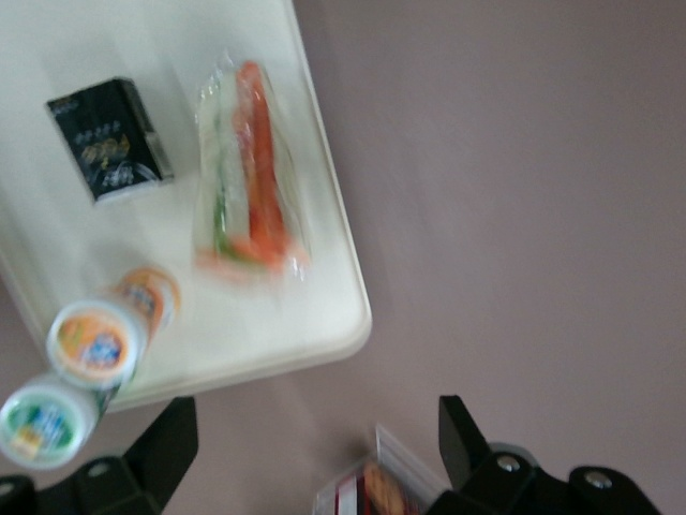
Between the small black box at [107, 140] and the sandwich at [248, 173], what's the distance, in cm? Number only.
10.3

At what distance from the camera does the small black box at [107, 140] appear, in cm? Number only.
27.5

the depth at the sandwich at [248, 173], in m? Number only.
0.258

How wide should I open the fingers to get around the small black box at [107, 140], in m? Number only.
0.055

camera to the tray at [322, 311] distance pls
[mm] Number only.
342

